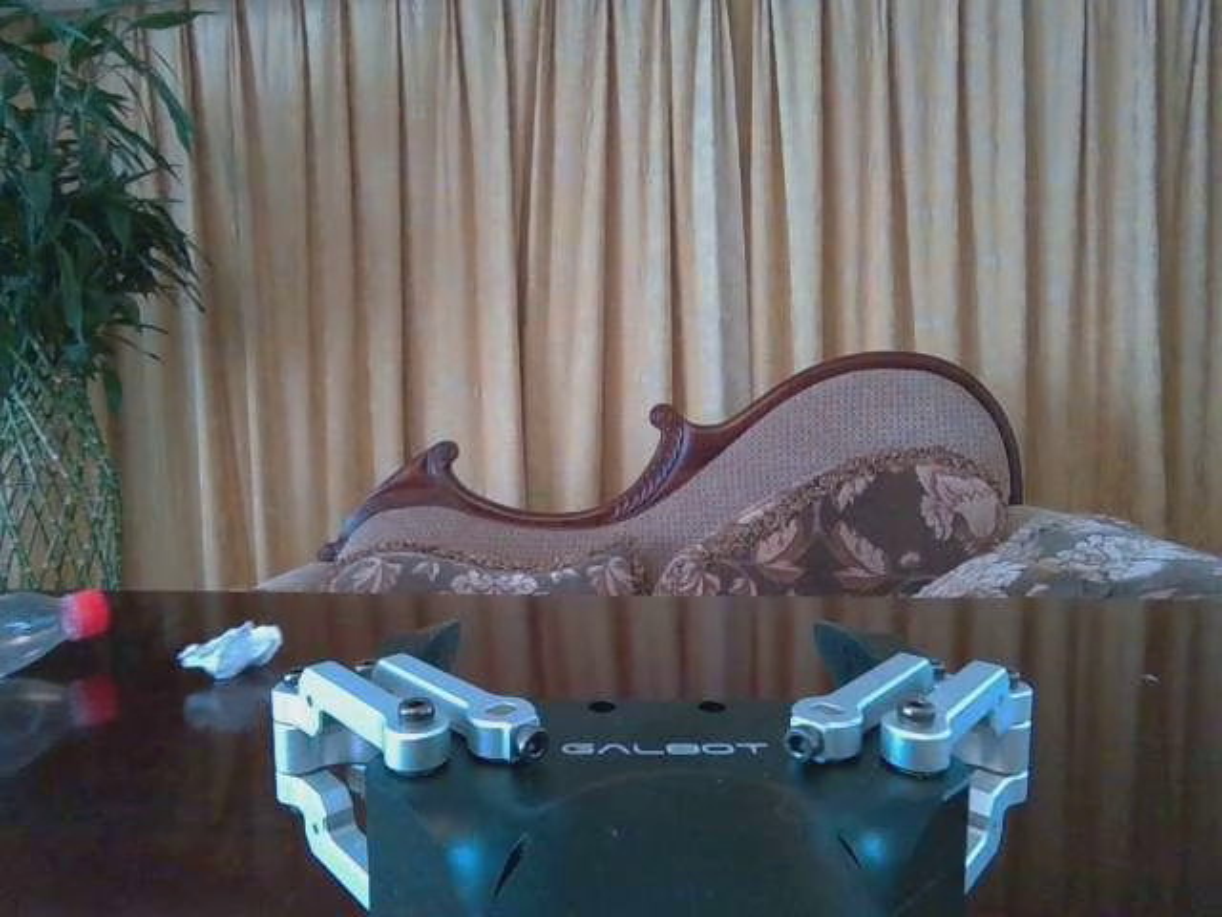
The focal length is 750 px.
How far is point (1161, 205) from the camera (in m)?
2.117
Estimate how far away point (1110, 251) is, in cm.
217.8
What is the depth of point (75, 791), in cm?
34.6
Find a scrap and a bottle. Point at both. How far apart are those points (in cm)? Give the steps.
Scrap: pixel (231, 652), depth ≈ 47.9 cm
Bottle: pixel (39, 623), depth ≈ 49.7 cm
Offset across the image ≈ 14.0 cm
Depth offset = 49.7 − 47.9 = 1.8 cm
Distance = √(offset across the image² + depth offset²) = √(14.0² + 1.8²) = 14.1 cm
